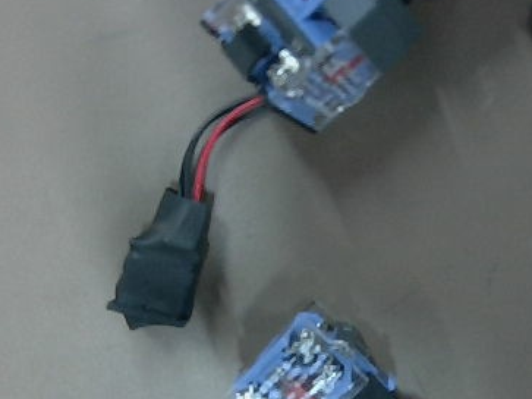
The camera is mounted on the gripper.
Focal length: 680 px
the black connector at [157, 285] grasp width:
2 centimetres
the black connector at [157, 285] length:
4 centimetres
